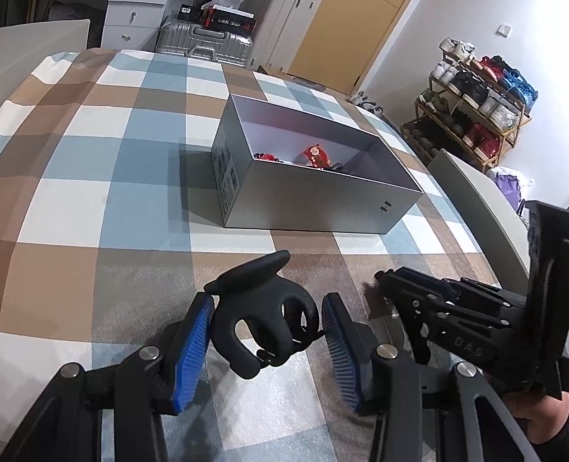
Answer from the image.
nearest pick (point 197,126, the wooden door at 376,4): point 197,126
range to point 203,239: 18.8 cm
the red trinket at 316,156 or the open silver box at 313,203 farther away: the red trinket
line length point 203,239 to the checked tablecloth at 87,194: 9.7 cm
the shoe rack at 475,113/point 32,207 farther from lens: the shoe rack at 475,113
